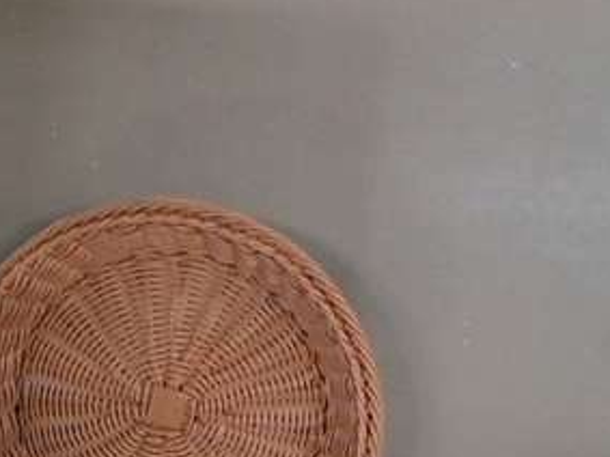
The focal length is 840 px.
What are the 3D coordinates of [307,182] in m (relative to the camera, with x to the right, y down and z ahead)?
(0.001, -0.032, 0.593)

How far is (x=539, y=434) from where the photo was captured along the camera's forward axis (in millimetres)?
599

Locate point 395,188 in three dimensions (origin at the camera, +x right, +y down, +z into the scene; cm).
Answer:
(6.3, -2.7, 59.4)

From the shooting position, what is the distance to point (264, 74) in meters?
0.59

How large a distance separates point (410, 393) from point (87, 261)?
9.65 inches

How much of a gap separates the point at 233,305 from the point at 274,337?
3.6 cm

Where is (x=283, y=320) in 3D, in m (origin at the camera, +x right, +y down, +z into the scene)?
(-0.015, 0.063, 0.575)

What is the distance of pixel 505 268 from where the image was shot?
596mm

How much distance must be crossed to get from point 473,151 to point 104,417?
31.9 cm

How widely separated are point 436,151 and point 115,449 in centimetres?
30.8

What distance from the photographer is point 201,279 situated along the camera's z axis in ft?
1.89

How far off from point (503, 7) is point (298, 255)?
8.99 inches

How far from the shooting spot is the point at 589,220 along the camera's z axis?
0.60 meters

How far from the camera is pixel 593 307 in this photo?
59.8cm

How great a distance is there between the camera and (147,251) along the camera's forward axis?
0.57 meters

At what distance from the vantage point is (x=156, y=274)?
1.889 feet

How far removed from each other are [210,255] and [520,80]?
0.810 ft

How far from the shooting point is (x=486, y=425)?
59.8 centimetres
